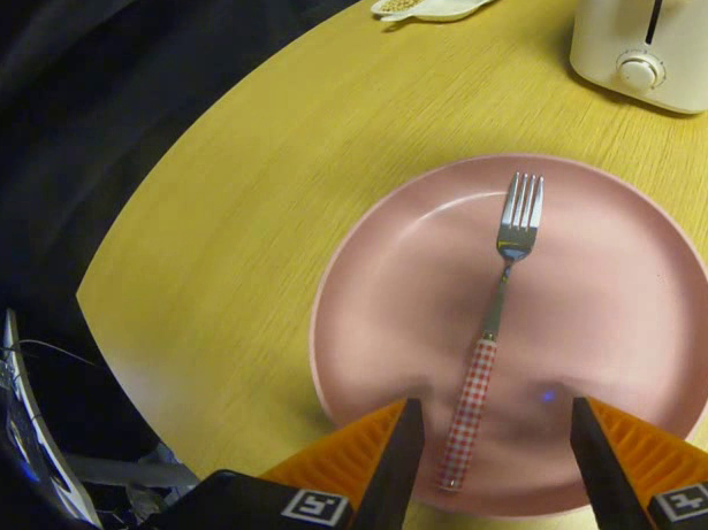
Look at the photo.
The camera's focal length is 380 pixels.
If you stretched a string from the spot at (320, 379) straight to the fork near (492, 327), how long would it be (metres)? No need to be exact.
0.09 metres
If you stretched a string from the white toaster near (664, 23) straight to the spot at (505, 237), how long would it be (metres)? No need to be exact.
0.20 metres
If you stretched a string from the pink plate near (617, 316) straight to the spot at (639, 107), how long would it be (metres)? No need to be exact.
0.20 metres
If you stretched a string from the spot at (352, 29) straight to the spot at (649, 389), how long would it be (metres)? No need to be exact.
0.54 metres
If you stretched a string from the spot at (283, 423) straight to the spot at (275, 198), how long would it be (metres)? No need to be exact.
0.19 metres
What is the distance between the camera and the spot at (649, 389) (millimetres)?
131 millimetres
